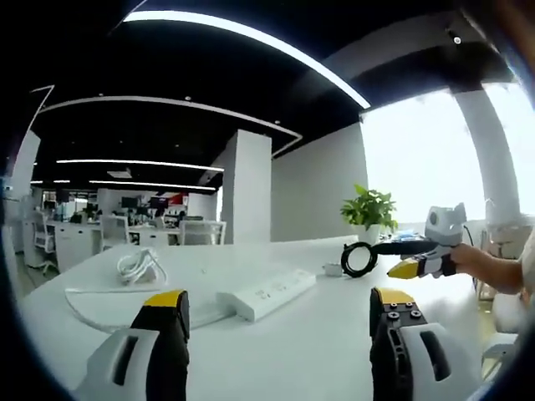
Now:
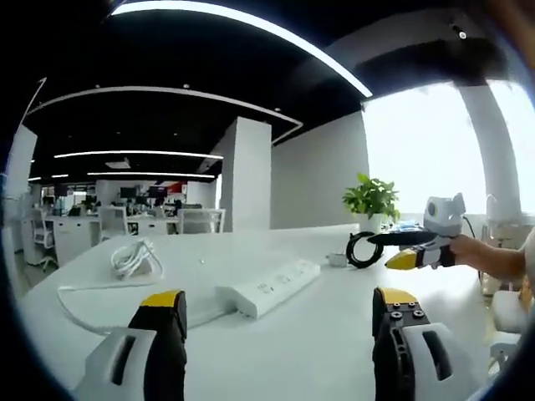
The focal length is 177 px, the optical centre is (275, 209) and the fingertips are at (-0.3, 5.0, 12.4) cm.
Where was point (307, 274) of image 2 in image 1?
[303, 283]
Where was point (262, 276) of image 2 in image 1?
[260, 283]
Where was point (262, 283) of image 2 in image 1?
[260, 290]
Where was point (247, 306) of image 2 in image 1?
[245, 310]
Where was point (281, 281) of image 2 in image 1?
[277, 288]
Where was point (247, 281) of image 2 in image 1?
[246, 288]
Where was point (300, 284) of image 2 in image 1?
[296, 292]
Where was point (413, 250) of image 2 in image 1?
[414, 259]
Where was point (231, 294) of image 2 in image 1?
[230, 299]
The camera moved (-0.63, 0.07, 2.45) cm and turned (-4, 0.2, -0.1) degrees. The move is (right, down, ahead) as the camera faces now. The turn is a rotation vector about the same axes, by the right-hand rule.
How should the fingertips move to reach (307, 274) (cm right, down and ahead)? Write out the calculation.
Match in image 1: (303, 283)
Lens distortion: small
With the camera's turn undone = (303, 283) rotated by (4, -0.2, 0.1) degrees = (302, 269)
Parallax in x = 302 - 307 = -5 px, too small to triangulate
Estimated depth ≈ 31.3 cm
Right of the camera ≈ 6.0 cm
Down from the camera ≈ 12.1 cm
From the fingertips = (right, down, depth) - fingertips = (6.0, 12.1, 31.3) - (-0.3, 5.0, 12.4) = (6.3, 7.1, 18.9) cm
Would the fingertips close on that exact spot? no
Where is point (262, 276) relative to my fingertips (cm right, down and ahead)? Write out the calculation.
Match in image 1: (260, 283)
Lens distortion: small
With the camera's turn undone = (260, 283) rotated by (4, -0.2, 0.1) degrees = (260, 269)
Parallax in y = 269 - 276 = -7 px, too small to triangulate
Estimated depth ≈ 28.5 cm
Right of the camera ≈ -2.1 cm
Down from the camera ≈ 11.2 cm
From the fingertips = (right, down, depth) - fingertips = (-2.1, 11.2, 28.5) - (-0.3, 5.0, 12.4) = (-1.8, 6.2, 16.1) cm
Would the fingertips close on that exact spot? no
